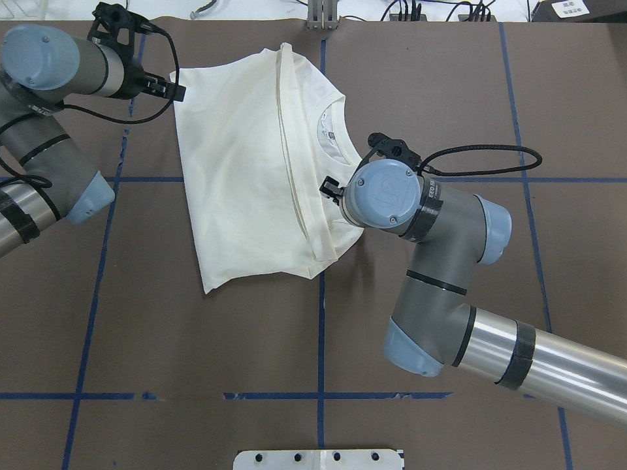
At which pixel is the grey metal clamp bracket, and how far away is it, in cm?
(321, 14), 99.0 cm
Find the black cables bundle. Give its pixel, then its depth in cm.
(479, 10), 112.7 cm
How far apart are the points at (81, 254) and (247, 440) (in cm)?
44.8
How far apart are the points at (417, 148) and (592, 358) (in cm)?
54.2
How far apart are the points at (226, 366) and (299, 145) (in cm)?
43.5
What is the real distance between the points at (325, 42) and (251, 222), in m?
0.461
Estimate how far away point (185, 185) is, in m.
0.889
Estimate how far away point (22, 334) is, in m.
0.787
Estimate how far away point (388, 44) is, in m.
1.022
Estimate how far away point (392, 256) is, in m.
0.848
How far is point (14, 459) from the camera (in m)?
0.717
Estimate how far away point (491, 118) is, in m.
0.956
